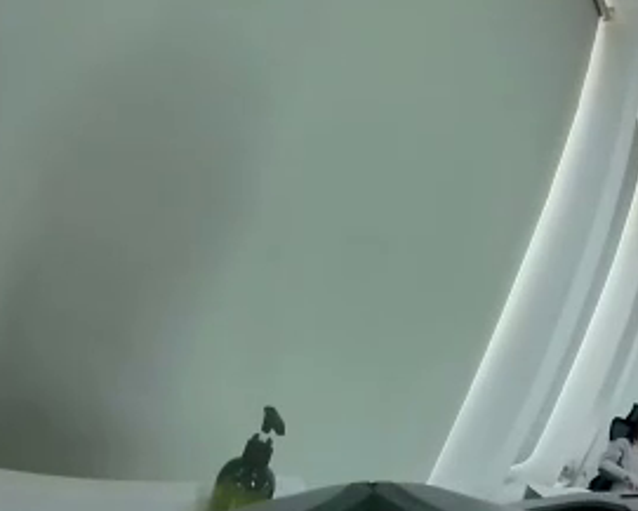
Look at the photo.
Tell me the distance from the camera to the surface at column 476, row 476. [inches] Around 34.6 inches.
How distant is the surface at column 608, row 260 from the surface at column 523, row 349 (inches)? Around 41.4 inches.
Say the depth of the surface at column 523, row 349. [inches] Around 36.1 inches.
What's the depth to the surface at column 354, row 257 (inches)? Around 26.1 inches.
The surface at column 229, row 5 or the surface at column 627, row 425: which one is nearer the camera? The surface at column 229, row 5.
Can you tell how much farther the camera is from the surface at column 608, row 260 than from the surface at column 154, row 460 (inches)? Around 37.1 inches.
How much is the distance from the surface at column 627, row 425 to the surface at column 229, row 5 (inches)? Around 117.1 inches.
